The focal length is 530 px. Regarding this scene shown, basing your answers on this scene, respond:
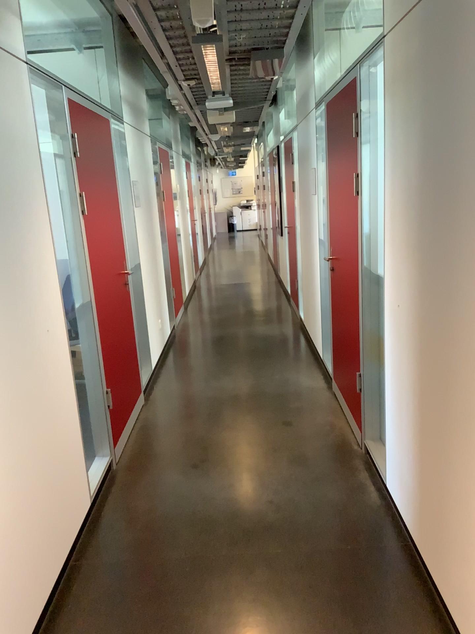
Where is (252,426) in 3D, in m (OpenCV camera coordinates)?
(0.11, 0.79, 3.59)

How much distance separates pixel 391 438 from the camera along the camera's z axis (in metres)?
2.45

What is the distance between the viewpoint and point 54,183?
258 cm

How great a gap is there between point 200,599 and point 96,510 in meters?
0.88

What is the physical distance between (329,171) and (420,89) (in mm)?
1818

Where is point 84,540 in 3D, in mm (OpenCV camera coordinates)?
(-724, 1092, 2504)

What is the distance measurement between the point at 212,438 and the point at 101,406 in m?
0.81

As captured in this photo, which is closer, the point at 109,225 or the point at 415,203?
the point at 415,203

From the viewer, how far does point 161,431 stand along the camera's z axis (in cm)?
360

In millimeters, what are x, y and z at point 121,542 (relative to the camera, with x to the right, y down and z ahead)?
(-540, 1088, 2467)

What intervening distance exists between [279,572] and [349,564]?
0.97 feet

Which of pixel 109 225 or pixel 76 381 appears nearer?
pixel 76 381

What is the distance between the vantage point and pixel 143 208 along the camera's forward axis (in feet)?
15.0

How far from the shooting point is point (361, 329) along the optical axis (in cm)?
305

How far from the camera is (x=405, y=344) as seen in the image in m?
2.15

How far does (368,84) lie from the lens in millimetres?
2564

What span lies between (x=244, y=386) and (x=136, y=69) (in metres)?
2.80

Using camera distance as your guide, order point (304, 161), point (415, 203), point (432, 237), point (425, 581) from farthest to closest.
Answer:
point (304, 161) → point (425, 581) → point (415, 203) → point (432, 237)

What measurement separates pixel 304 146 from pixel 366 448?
2623 millimetres

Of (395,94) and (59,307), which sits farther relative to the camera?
(59,307)

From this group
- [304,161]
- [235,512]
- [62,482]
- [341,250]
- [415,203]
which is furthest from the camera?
[304,161]

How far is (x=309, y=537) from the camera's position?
2412 mm

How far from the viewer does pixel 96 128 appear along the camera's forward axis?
323 cm
